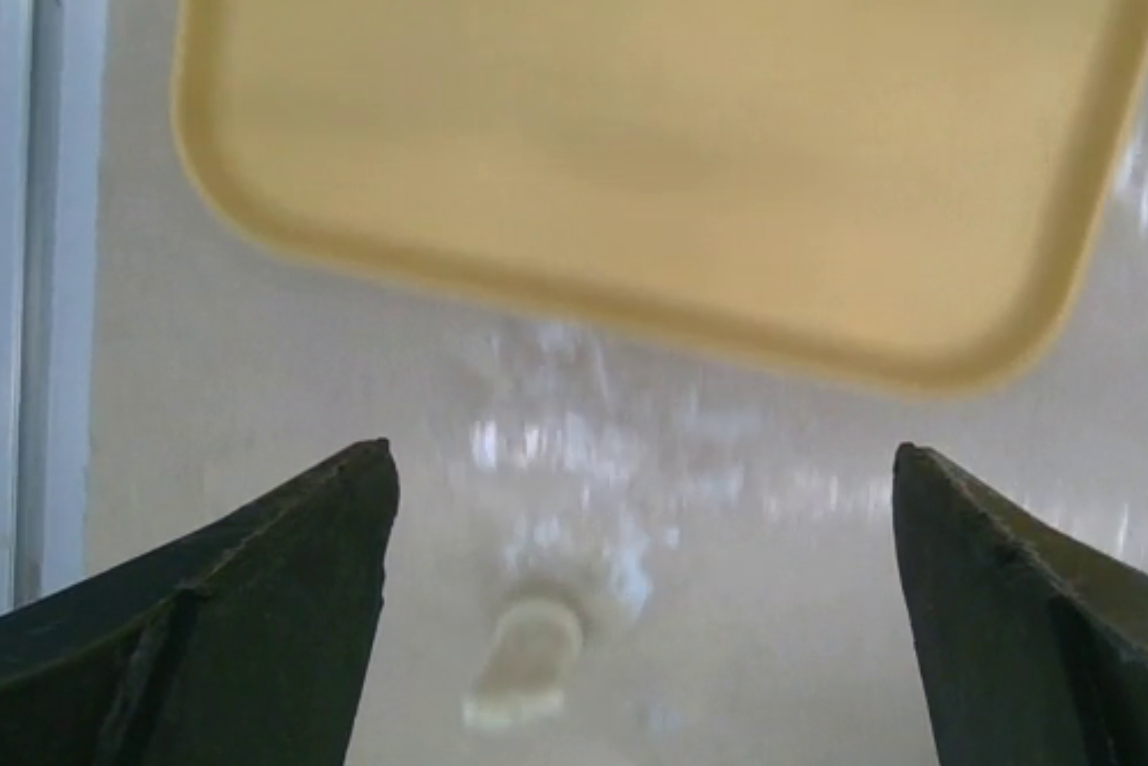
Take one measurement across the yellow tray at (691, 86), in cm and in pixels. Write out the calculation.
Real span: about 22.9 cm
Opposite edges: (178, 65), (1144, 65)
Span in pixels = 1144 - 178 = 966 px
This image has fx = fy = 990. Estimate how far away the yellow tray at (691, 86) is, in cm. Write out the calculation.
Distance = focal length * real span / span in pixels = 990 * 22.9 / 966 = 23.5 cm
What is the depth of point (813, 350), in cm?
25.1
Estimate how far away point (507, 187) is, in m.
0.245
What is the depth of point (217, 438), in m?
0.267
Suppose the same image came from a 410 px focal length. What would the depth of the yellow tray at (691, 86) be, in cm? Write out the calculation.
Distance = focal length * real span / span in pixels = 410 * 22.9 / 966 = 9.7 cm
